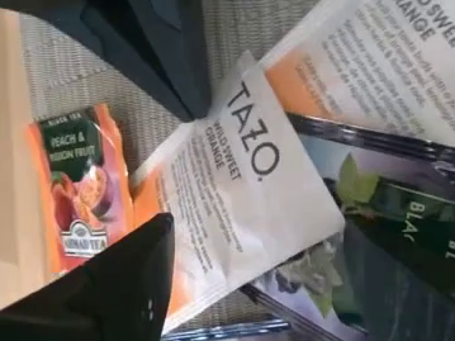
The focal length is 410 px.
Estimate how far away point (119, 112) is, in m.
0.164
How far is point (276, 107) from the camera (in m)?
0.119
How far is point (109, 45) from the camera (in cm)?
11.7
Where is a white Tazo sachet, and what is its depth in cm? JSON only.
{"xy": [228, 175], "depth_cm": 12.6}
